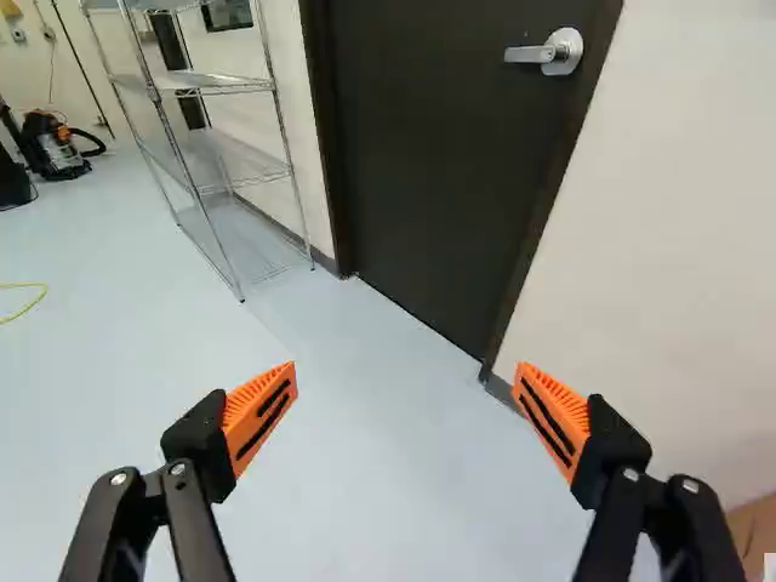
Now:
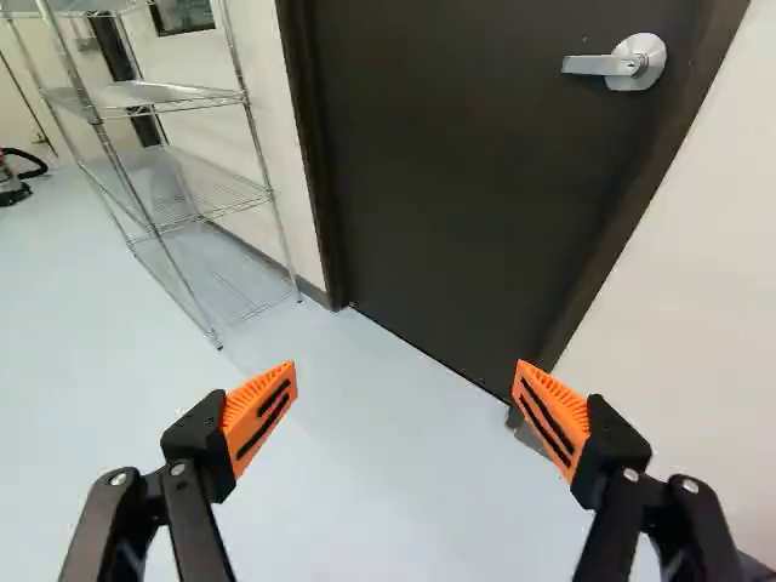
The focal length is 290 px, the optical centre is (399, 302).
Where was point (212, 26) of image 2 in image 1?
[251, 24]
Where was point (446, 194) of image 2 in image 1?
[429, 168]
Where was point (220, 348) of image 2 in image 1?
[243, 301]
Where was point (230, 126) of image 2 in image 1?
[261, 112]
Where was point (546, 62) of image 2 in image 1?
[492, 53]
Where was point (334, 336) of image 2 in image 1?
[338, 298]
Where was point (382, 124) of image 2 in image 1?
[380, 108]
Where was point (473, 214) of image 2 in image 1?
[449, 184]
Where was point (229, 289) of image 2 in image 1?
[254, 255]
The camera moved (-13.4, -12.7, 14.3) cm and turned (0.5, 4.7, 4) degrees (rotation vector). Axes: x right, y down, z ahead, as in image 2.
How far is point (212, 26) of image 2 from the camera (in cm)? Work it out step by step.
Match in image 1: (251, 24)
Lens distortion: too large to triangulate
Estimated depth ≈ 90.8 cm
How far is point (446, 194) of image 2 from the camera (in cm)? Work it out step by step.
Match in image 1: (429, 168)
Lens distortion: small
Corrected for the turn = (429, 168) rotated by (-0.5, -4.7, -4) degrees = (396, 171)
Disparity in x = 396 − 446 = -50 px
Pixels from centre = 396 − 399 = -3 px
Depth = (focal length × move right − pixels from centre × move ahead) ÷ disparity = (290 × (-13.4) − (-3) × 14.3) ÷ (-50) = (-3886 − (-42.9)) ÷ (-50) = -3843.1 ÷ (-50) = 76.9 cm
